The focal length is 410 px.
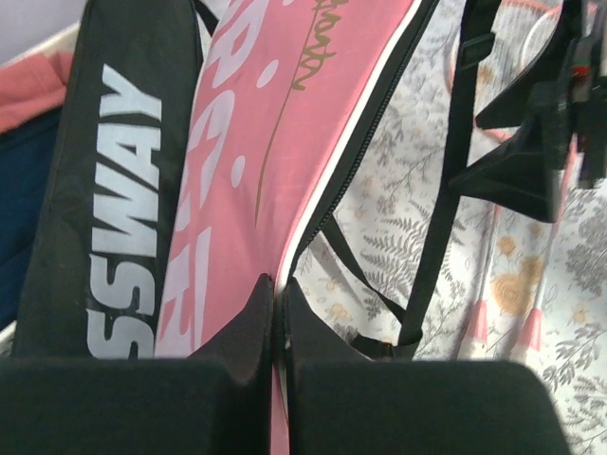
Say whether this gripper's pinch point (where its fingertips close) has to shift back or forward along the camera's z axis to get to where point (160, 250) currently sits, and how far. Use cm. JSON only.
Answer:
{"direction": "forward", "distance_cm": 17.7}

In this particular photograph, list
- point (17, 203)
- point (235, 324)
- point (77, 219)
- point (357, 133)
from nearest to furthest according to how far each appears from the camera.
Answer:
point (235, 324) < point (357, 133) < point (77, 219) < point (17, 203)

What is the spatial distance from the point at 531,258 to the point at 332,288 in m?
0.23

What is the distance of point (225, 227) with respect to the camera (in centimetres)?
18.0

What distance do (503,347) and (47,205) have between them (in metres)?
0.45

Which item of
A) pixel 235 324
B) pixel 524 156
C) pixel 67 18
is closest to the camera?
pixel 235 324

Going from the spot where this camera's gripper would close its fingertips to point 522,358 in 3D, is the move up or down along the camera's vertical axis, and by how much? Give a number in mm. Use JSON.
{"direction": "down", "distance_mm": 109}

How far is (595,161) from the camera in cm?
25.7

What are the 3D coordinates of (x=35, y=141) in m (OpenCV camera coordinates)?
(-0.253, -0.081, 0.373)

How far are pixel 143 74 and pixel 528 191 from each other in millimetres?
311

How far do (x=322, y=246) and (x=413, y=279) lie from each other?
0.340 feet

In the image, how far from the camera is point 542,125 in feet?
0.75

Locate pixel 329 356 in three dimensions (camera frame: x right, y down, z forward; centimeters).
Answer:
(0.5, 2.5, 7.9)

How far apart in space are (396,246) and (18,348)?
358 mm

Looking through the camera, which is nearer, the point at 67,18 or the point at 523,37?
the point at 67,18

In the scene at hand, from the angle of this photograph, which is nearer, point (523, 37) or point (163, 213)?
point (163, 213)

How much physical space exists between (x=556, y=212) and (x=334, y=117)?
21.1 cm

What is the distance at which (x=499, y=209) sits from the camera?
0.48 meters

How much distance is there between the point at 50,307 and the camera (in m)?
0.29

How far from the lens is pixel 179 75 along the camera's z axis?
348 mm

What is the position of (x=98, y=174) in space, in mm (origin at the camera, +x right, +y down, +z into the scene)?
(-162, -42, 314)

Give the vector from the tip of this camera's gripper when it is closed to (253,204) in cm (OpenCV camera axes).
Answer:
(-1.2, -3.0, 1.7)

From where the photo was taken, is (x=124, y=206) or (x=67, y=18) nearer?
(x=124, y=206)

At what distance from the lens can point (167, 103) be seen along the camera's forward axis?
34.1 centimetres

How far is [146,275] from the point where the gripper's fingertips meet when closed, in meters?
0.21

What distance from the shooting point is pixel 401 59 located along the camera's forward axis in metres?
0.15

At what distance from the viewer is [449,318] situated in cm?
43.2
